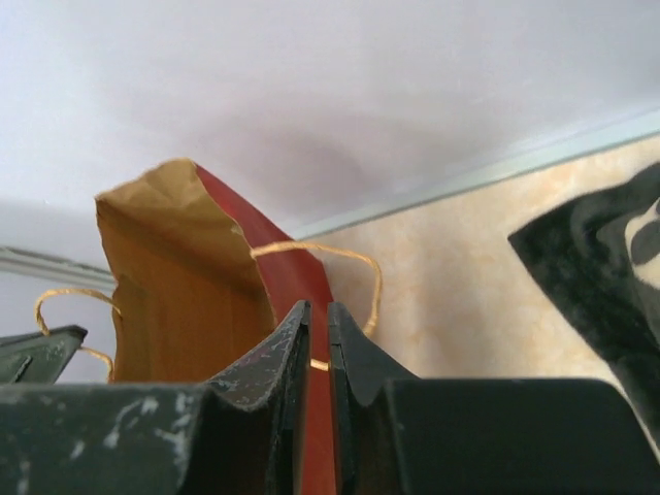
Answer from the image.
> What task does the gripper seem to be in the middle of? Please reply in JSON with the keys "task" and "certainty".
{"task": "reaching toward or handling an open paper bag, perhaps to put something in it or take something out", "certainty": "low"}
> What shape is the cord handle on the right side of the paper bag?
It is a curved loop, roughly like an arch.
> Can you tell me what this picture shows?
Seen from just behind a dark gripper, an open red paper bag with a brown inside and twisted cord handles stands on a pale floor by a white wall, with a dark fabric item lying to the right.
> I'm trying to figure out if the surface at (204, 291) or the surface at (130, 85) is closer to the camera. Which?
The surface at (130, 85)
